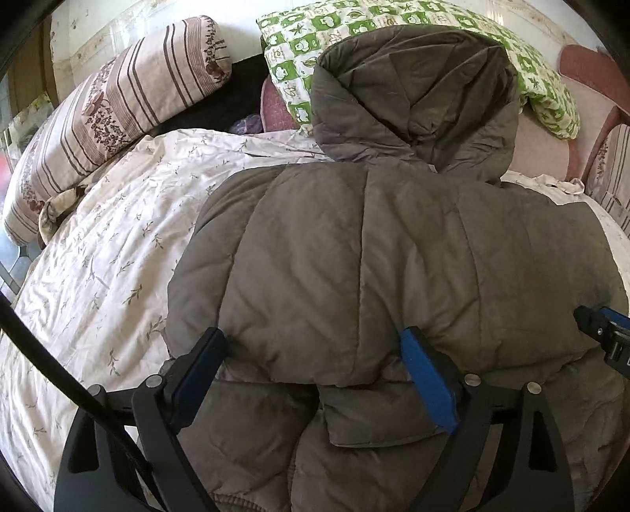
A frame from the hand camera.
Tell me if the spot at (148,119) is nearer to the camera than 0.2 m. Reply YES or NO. NO
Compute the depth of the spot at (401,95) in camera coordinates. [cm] Approx. 21.4 cm
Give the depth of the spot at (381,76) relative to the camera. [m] Approx. 0.192 m
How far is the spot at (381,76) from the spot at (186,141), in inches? Approx. 13.8 in
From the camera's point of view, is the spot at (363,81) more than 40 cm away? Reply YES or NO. NO
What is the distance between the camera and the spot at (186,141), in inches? Approx. 14.3 in
